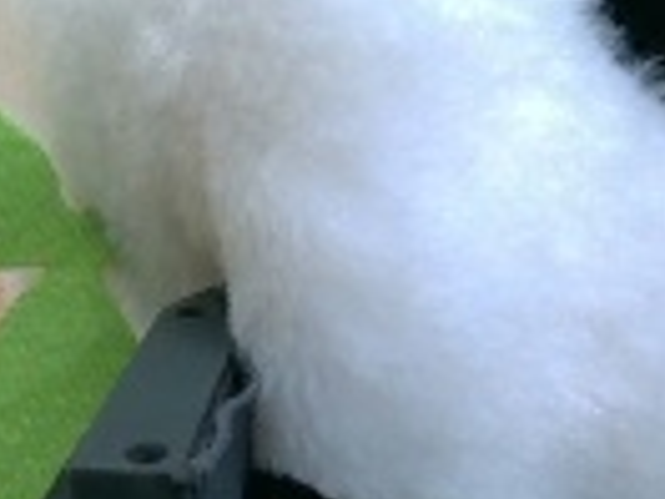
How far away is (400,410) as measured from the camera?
0.306ft

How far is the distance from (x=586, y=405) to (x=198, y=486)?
0.113 feet

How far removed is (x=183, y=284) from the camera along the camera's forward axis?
11.2cm

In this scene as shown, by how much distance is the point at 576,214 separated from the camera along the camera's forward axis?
0.09 metres

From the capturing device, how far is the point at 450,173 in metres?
0.09

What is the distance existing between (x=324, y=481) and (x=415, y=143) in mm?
30

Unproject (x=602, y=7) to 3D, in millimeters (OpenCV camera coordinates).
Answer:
(22, -19, 88)

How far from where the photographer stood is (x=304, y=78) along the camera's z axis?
94mm

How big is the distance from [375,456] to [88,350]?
3.8 cm

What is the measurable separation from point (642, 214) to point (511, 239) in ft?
0.04

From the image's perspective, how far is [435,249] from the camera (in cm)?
9.0

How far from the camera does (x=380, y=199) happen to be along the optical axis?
9.1 centimetres

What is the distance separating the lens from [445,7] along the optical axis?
8.9 cm

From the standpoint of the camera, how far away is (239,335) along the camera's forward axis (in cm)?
9.1

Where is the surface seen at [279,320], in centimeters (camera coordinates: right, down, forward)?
(-0.4, 0.6, 9.2)

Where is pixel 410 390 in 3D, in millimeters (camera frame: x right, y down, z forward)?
(7, 12, 92)

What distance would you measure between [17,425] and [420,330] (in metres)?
0.05
